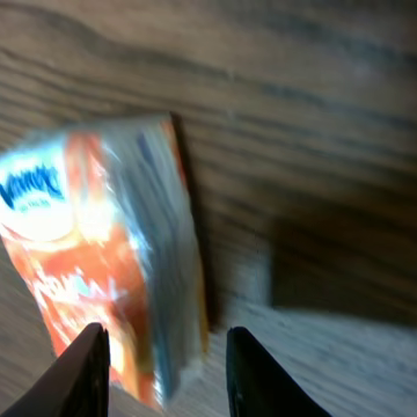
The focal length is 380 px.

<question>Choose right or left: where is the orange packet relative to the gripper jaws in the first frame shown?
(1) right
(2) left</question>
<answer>(2)</answer>
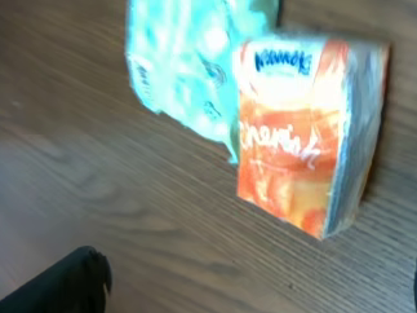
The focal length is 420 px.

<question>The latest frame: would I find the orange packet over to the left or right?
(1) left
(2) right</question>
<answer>(2)</answer>
